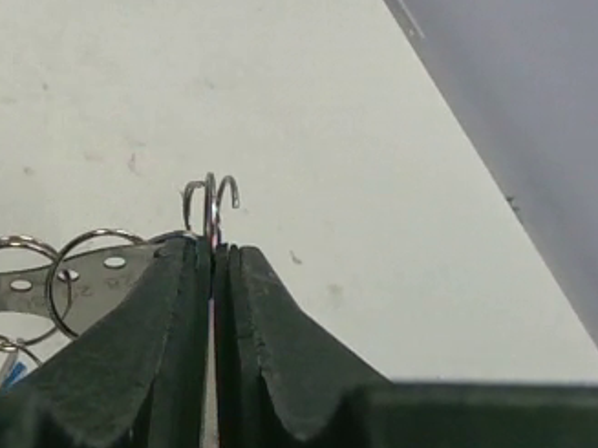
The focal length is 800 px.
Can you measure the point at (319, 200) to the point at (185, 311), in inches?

20.5 inches

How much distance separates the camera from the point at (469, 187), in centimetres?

75.6 centimetres

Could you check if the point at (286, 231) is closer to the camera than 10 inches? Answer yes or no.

no

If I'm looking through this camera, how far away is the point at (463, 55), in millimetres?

853 millimetres

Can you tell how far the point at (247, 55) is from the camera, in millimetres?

684 millimetres

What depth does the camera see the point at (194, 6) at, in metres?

0.680 metres

